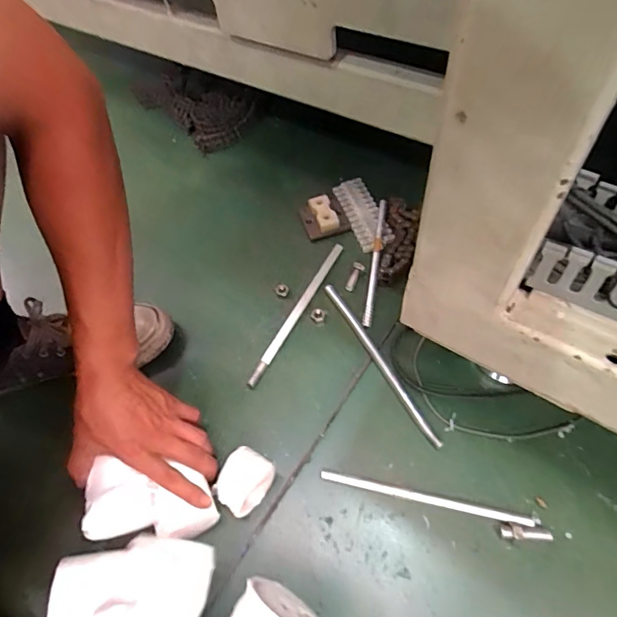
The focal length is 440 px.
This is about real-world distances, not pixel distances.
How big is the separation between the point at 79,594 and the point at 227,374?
0.269 metres

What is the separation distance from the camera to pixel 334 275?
64.3 cm

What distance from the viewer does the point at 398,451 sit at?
1.660ft

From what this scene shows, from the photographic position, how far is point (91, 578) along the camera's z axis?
43.7 centimetres

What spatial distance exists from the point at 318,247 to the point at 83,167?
1.298ft

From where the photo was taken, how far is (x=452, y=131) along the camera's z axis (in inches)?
10.20

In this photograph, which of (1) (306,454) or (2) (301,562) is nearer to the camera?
(2) (301,562)

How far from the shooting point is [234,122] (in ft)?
2.749

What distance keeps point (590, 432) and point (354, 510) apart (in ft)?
0.902

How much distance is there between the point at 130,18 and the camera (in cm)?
73.3

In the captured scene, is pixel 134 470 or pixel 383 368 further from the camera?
pixel 383 368

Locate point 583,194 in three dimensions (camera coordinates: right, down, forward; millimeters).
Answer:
(219, -91, 356)

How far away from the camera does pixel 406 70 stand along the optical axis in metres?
0.560

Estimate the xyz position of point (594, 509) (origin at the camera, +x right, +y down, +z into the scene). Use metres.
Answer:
(0.293, 0.206, 0.460)

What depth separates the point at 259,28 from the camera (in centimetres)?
59.4

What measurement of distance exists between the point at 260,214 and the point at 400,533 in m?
0.515

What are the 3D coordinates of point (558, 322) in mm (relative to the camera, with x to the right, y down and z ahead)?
(193, 11, 346)

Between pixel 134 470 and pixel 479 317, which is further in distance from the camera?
pixel 134 470

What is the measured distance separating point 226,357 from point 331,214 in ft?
0.875

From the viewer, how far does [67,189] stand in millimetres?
337

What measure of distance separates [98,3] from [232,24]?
31.2cm

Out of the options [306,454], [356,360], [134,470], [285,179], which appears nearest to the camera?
[134,470]

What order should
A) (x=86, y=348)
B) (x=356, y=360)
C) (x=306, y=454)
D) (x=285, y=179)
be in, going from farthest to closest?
(x=285, y=179), (x=356, y=360), (x=306, y=454), (x=86, y=348)
